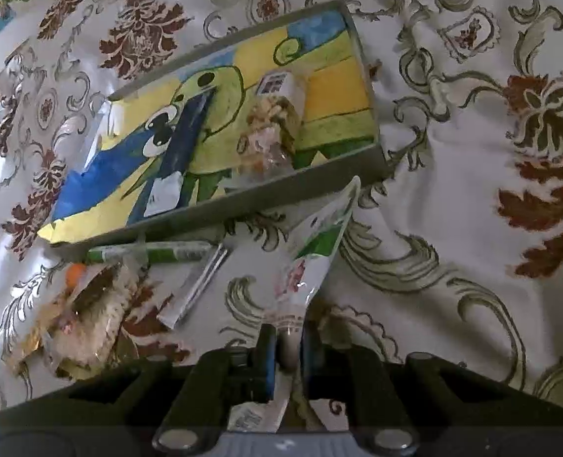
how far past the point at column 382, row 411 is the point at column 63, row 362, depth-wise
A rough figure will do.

7 inches

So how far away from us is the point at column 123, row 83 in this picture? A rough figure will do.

19 inches

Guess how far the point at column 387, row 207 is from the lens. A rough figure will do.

9 inches

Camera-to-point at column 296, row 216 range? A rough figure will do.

10 inches

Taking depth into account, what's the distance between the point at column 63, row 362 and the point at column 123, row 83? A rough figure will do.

16 inches

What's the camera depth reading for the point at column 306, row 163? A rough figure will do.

11 inches

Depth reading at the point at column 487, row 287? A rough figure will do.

6 inches

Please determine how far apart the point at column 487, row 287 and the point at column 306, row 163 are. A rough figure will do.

7 inches

